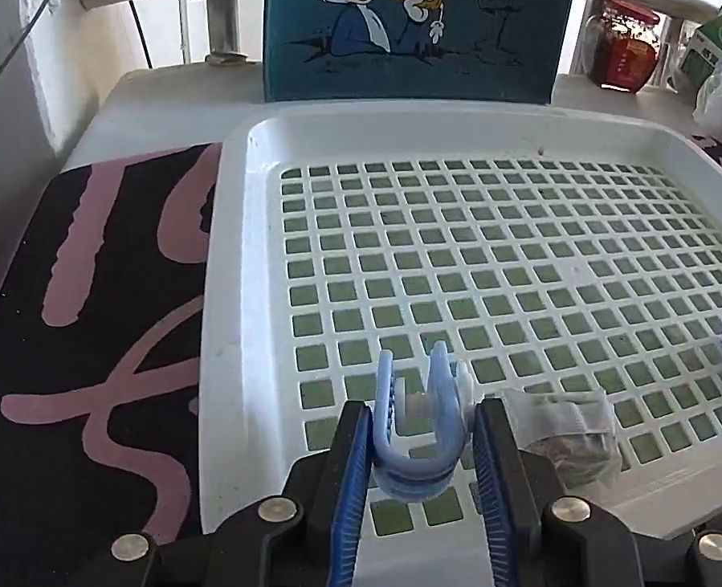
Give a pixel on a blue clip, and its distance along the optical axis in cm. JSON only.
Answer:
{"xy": [418, 477], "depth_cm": 11.2}

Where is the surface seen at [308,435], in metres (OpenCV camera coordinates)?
(-0.018, 0.046, 0.156)

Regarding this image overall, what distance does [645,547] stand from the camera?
0.07 m

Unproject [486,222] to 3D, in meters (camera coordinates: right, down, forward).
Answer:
(0.063, -0.036, 0.242)

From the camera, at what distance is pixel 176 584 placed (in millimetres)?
67

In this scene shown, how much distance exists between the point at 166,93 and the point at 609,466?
0.41 metres

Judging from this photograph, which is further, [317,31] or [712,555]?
[317,31]

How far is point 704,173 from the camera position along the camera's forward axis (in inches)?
10.70

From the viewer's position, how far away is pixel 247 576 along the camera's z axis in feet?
0.21

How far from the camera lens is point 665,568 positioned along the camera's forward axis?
0.06 m

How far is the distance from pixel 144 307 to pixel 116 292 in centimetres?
2.0

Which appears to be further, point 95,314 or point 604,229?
point 604,229

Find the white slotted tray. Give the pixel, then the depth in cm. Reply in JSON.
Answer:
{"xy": [574, 127], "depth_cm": 29.2}

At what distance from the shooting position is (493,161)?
0.934 ft

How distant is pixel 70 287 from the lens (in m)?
0.21

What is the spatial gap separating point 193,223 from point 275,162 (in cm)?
5.8

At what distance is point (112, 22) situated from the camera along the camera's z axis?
1.375ft

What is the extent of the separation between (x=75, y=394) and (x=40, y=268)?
0.09m

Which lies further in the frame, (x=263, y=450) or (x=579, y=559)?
(x=263, y=450)
